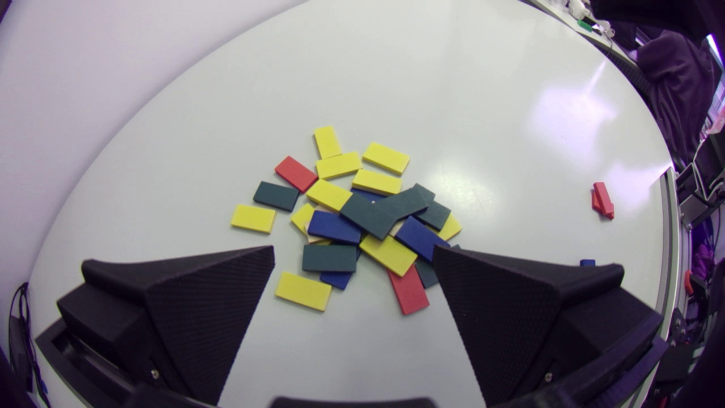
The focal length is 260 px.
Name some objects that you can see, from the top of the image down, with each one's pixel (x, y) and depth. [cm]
1. yellow rectangular block: [325, 139], 26.1 cm
2. yellow rectangular block: [396, 162], 24.1 cm
3. yellow rectangular block: [347, 163], 24.4 cm
4. red rectangular block: [301, 177], 24.0 cm
5. yellow rectangular block: [381, 183], 22.6 cm
6. yellow rectangular block: [323, 192], 22.5 cm
7. dark green rectangular block: [283, 198], 23.1 cm
8. yellow rectangular block: [303, 216], 21.9 cm
9. dark green rectangular block: [368, 216], 19.9 cm
10. yellow rectangular block: [259, 219], 22.1 cm
11. blue rectangular block: [332, 226], 20.2 cm
12. yellow rectangular block: [451, 227], 20.4 cm
13. blue rectangular block: [413, 234], 19.5 cm
14. yellow rectangular block: [389, 252], 19.3 cm
15. dark green rectangular block: [315, 258], 19.4 cm
16. red rectangular block: [409, 290], 18.1 cm
17. yellow rectangular block: [310, 293], 18.6 cm

